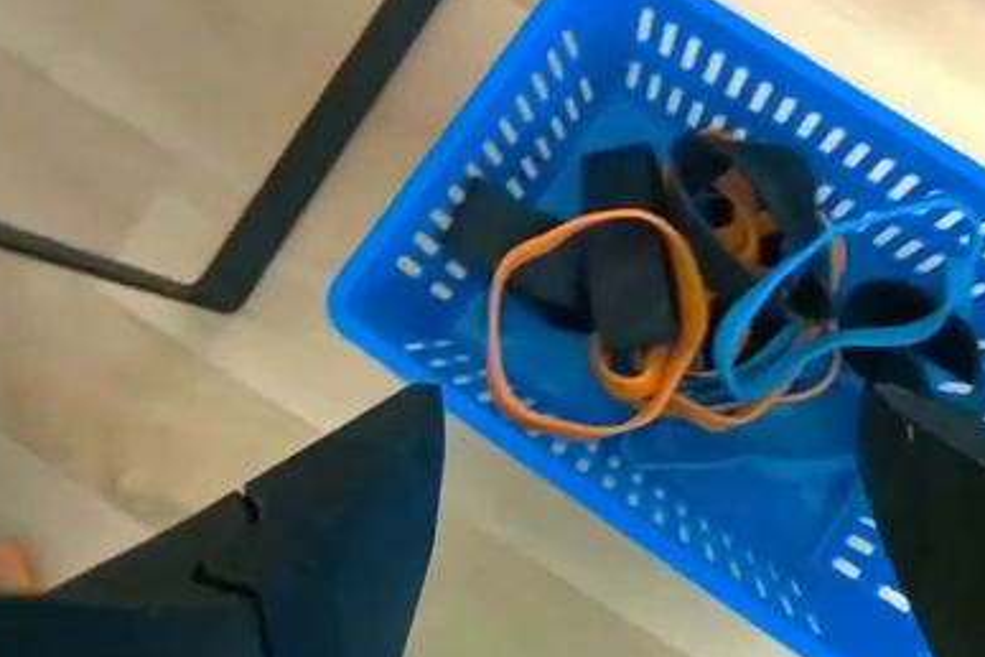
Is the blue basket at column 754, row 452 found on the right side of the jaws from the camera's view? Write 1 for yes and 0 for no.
1
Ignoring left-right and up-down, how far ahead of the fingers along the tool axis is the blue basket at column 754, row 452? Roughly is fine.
approximately 0.10 m
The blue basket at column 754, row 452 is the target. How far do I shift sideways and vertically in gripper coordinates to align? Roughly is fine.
right: 0.03 m, down: 0.07 m
